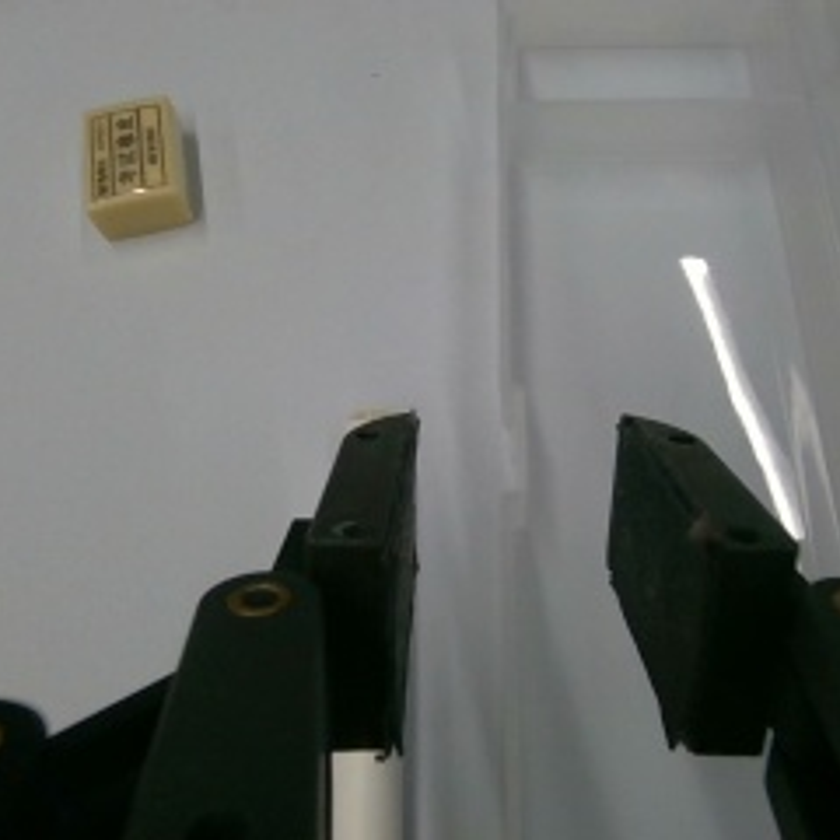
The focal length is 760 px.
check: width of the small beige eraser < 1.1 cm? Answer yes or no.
no
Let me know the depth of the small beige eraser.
18.5 cm
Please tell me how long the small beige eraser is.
3.5 cm
